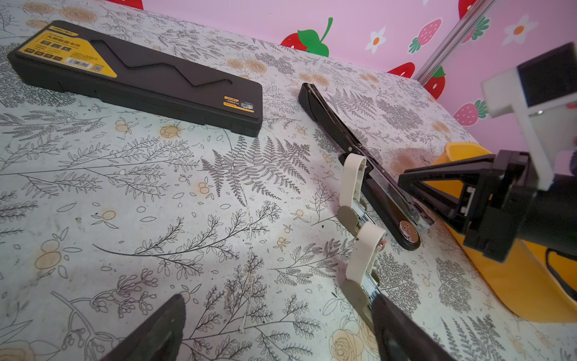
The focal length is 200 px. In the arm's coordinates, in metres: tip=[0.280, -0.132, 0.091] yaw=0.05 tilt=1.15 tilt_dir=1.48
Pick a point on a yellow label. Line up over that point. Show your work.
Yellow label: pixel (55, 28)
Spot straight below the gripper: (246, 327)
Gap right in the image ≈ -0.244 m
Gap up in the image ≈ 0.255 m
Image right, in the arm's axes = (cos(yaw), sin(yaw)) = (cos(0.05), sin(0.05)) = (0.999, 0.050)
Image up, in the arm's axes = (-sin(yaw), cos(yaw)) = (-0.050, 0.999)
Move = gap right · image right + gap up · image up = -0.244 · (0.999, 0.050) + 0.255 · (-0.050, 0.999) = (-0.257, 0.243) m
New position = tip + move = (0.280, -0.132) + (-0.257, 0.243) = (0.023, 0.111) m
Length of the move = √((-0.257)² + 0.243²) = 0.354 m
Lined up before moving (within 0.02 m)? 0.354 ≥ 0.02, so no
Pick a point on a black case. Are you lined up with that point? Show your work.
Black case: pixel (161, 84)
Spot straight below the gripper: (246, 327)
Gap right in the image ≈ -0.124 m
Gap up in the image ≈ 0.216 m
Image right, in the arm's axes = (cos(yaw), sin(yaw)) = (cos(0.05), sin(0.05)) = (0.999, 0.050)
Image up, in the arm's axes = (-sin(yaw), cos(yaw)) = (-0.050, 0.999)
Move = gap right · image right + gap up · image up = -0.124 · (0.999, 0.050) + 0.216 · (-0.050, 0.999) = (-0.135, 0.210) m
New position = tip + move = (0.280, -0.132) + (-0.135, 0.210) = (0.145, 0.078) m
Length of the move = √((-0.135)² + 0.210²) = 0.250 m
Lined up (within 0.02 m)? 0.250 ≥ 0.02, so no
